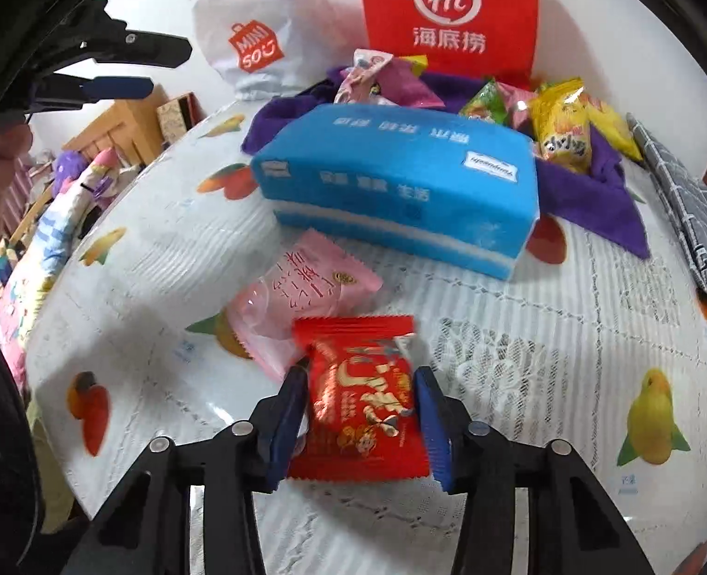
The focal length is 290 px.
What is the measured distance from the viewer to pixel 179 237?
0.672 ft

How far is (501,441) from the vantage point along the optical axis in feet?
0.209

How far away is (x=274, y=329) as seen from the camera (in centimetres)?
12.3

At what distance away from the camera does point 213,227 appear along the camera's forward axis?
0.203 metres

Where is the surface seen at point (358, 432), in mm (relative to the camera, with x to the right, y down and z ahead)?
(1, 50, 90)

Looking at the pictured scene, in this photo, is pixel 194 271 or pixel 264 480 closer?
pixel 264 480

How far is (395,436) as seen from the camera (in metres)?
0.091

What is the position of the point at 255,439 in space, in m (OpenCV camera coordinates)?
(-0.028, 0.043, 0.069)

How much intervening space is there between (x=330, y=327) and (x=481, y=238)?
8.1cm

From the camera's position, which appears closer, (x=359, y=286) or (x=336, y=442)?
(x=336, y=442)

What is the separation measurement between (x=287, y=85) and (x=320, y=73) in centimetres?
6.1

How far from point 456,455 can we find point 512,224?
0.310 ft

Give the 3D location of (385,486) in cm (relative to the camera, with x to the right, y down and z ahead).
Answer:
(1.2, 8.0, 9.4)

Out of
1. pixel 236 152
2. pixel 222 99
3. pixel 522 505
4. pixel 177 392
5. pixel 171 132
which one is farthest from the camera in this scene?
pixel 171 132

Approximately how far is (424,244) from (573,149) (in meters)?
0.151

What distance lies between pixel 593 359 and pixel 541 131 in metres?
0.169

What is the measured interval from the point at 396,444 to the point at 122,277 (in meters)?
0.245

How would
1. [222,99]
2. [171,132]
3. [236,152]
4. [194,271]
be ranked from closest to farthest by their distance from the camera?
[194,271] → [236,152] → [222,99] → [171,132]

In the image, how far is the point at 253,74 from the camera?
349mm

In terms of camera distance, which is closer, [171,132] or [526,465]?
[526,465]

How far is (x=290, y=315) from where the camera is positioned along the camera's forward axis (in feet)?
0.407

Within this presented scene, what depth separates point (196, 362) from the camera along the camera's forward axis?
13.4 cm

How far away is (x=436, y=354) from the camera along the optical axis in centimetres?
12.7
